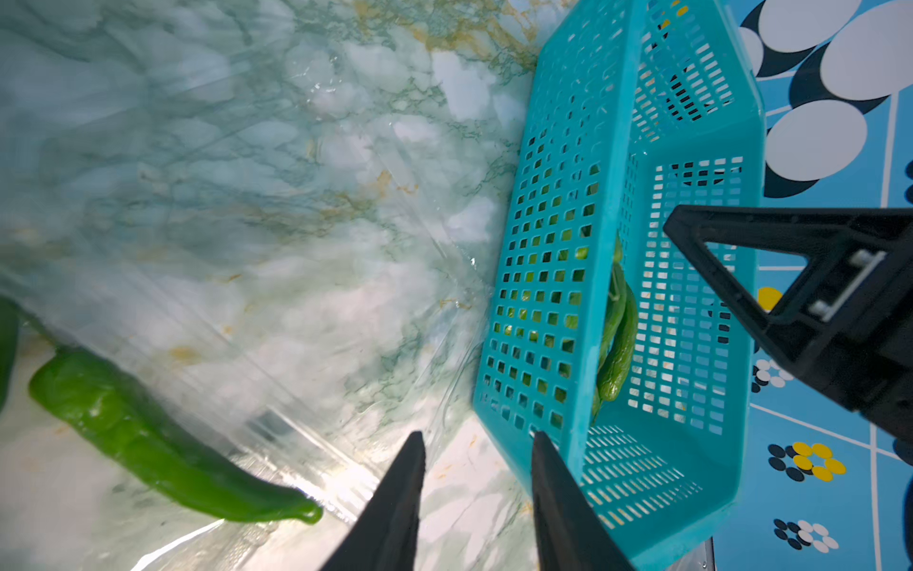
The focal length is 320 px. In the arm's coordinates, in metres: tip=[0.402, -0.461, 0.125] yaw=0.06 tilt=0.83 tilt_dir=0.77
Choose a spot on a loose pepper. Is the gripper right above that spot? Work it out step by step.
Loose pepper: pixel (149, 440)
Going straight down, the gripper lands at: (353, 374)
Offset right in the image: about -0.076 m
Offset up in the image: about -0.004 m
Image right, in the arm's axes = (cos(yaw), sin(yaw)) = (cos(0.06), sin(0.06)) = (0.998, 0.060)
Image up, in the arm's axes = (-sin(yaw), cos(yaw)) = (-0.060, 0.998)
Move = offset right * image right + offset up * image up = -0.076 * (0.998, 0.060) + (-0.004) * (-0.060, 0.998) = (-0.076, -0.009) m
Target = tip + move = (0.402, -0.461) + (-0.076, -0.009) = (0.326, -0.470) m
Distance to move = sqrt((-0.076)^2 + (-0.009)^2) = 0.077 m
Lined up (within 0.02 m)? 0.077 >= 0.02, so no
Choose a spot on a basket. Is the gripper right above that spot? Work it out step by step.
Basket: pixel (553, 276)
Going straight down, the gripper lands at: (353, 374)
Offset right in the image: about 0.077 m
Offset up in the image: about 0.048 m
Image right, in the arm's axes = (cos(yaw), sin(yaw)) = (cos(0.06), sin(0.06)) = (0.998, 0.060)
Image up, in the arm's axes = (-sin(yaw), cos(yaw)) = (-0.060, 0.998)
Move = offset right * image right + offset up * image up = 0.077 * (0.998, 0.060) + 0.048 * (-0.060, 0.998) = (0.074, 0.053) m
Target = tip + move = (0.402, -0.461) + (0.074, 0.053) = (0.476, -0.408) m
Distance to move = sqrt(0.074^2 + 0.053^2) = 0.091 m
Lined up (within 0.02 m)? 0.091 >= 0.02, so no
